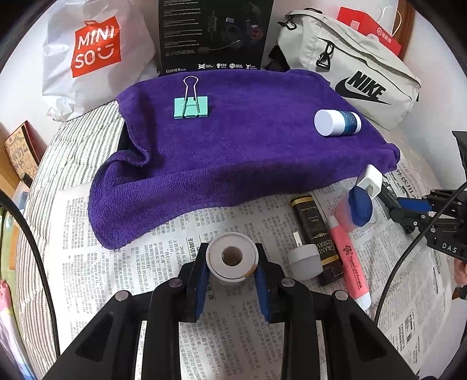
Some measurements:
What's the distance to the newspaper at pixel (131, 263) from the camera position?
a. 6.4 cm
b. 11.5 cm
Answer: b.
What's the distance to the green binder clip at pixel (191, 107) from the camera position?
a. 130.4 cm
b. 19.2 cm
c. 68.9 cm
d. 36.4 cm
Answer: b.
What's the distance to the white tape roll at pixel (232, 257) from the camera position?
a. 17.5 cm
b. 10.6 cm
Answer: b.
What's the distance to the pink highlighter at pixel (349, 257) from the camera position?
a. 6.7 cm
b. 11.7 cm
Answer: b.
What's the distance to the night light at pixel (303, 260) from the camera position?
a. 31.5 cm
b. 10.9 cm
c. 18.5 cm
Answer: b.
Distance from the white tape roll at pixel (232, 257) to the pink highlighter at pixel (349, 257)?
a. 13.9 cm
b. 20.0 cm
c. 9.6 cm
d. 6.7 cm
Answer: c.
